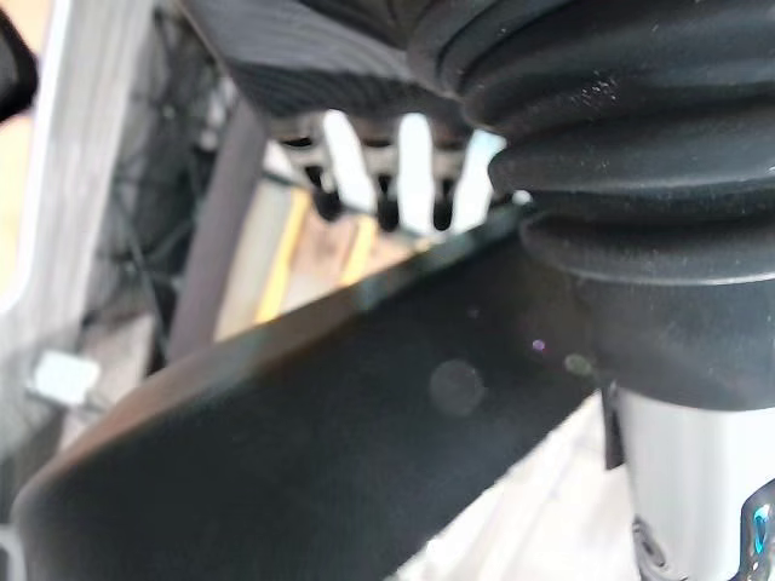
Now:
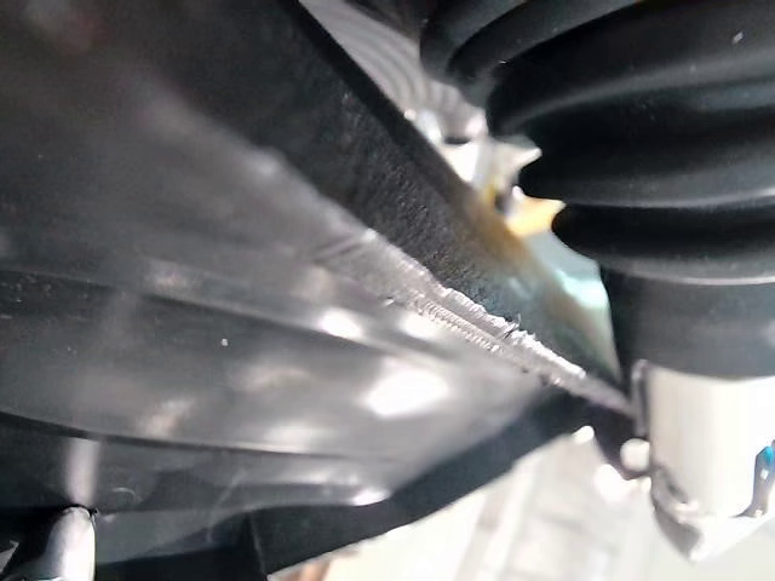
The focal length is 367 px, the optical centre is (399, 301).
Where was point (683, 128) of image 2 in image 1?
on the gripper
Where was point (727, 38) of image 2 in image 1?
on the gripper
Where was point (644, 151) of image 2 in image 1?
on the gripper
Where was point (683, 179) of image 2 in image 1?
on the gripper
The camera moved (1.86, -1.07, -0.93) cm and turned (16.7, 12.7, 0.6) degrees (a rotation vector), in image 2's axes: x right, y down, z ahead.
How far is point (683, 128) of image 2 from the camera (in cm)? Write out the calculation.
Same point in image 1: it moves with the camera, so can't triangulate
Estimated depth ≈ 5.5 cm
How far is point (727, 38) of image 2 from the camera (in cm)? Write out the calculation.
Same point in image 1: it moves with the camera, so can't triangulate
Estimated depth ≈ 4.6 cm
